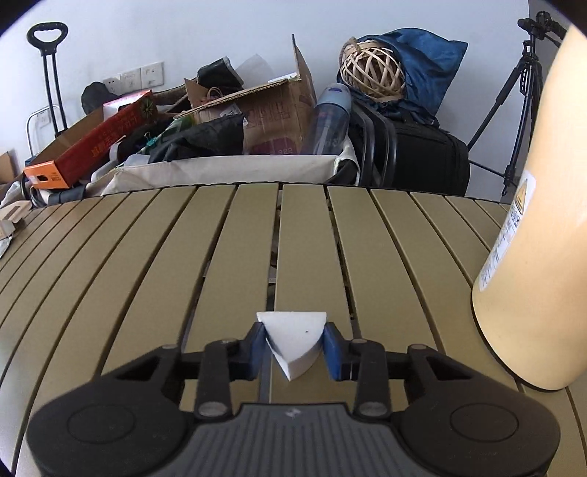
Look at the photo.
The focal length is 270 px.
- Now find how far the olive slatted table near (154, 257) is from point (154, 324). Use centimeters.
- 9.2 centimeters.
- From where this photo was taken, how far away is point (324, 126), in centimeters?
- 44.6 centimeters.
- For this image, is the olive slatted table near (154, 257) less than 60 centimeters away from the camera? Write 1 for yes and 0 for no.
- 1
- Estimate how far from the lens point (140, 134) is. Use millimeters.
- 437 millimeters.
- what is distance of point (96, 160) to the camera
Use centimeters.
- 44.1 centimeters.
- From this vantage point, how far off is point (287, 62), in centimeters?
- 68.0 centimeters.
